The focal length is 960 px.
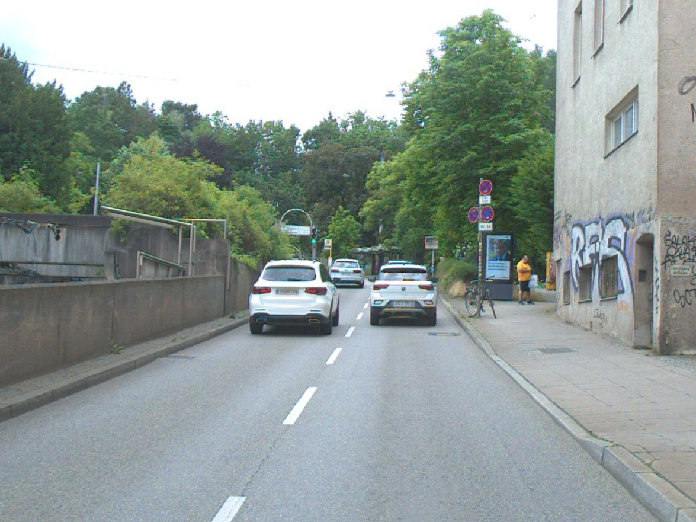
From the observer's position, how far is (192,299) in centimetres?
2063

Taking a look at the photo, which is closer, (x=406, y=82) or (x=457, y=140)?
(x=457, y=140)

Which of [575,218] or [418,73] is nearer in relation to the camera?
[575,218]

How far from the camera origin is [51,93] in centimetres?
6348

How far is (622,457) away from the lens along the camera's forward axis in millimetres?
7208

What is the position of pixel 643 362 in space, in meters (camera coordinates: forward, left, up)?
(14.19, -4.47, -1.46)

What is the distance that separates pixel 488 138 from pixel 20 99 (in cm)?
3232

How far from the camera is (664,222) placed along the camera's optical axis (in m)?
15.5

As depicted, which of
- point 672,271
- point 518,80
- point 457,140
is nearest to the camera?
point 672,271

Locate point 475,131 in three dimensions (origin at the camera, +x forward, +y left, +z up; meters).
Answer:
(40.94, -5.49, 5.32)

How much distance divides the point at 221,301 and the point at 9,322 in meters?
13.4

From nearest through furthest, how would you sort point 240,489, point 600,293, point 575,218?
point 240,489, point 600,293, point 575,218

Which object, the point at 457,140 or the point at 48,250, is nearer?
the point at 48,250

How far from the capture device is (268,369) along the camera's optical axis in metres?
14.7

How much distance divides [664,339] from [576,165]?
8.60 meters

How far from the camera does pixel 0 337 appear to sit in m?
10.7

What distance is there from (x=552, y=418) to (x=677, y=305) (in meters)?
6.44

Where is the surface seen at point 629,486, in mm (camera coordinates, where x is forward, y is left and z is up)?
(6839, -2051, -1567)

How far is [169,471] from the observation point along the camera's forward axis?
7337mm

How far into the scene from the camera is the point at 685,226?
1546 cm

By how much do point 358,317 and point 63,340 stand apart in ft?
52.1

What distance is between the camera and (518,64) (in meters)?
39.0

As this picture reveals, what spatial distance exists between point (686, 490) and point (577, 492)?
92cm
